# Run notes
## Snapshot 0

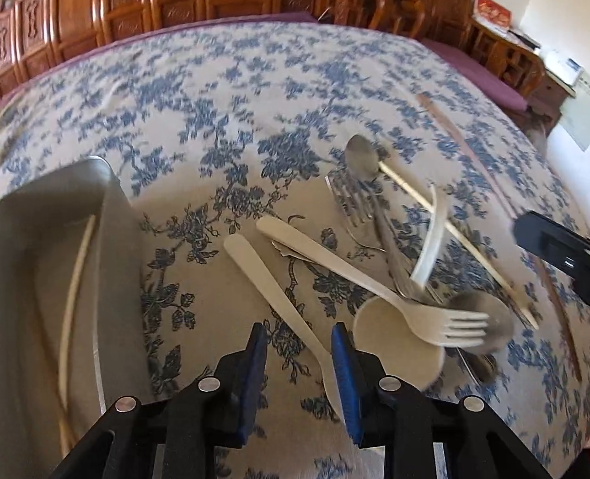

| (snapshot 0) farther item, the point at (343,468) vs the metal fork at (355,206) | metal fork at (355,206) |
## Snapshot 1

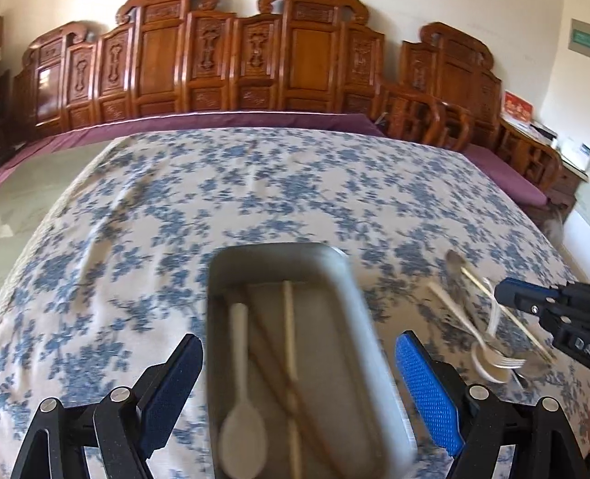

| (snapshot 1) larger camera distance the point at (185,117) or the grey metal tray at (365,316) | point at (185,117) |
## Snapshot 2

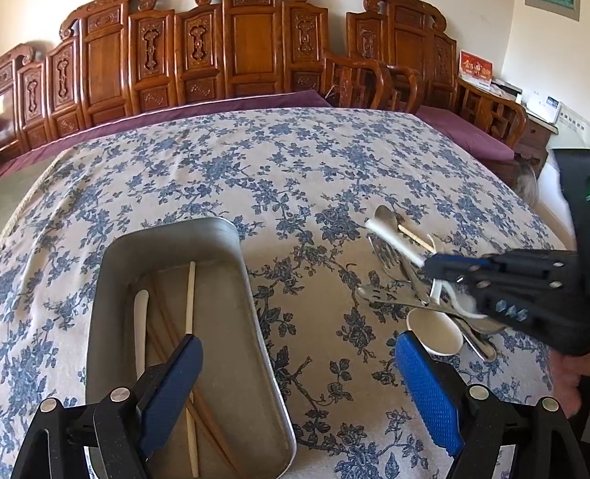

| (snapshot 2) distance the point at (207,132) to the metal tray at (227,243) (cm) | 37.7 |
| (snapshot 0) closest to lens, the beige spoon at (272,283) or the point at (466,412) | point at (466,412) |
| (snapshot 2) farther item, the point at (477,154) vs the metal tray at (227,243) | point at (477,154) |
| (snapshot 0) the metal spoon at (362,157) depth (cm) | 22.0 |
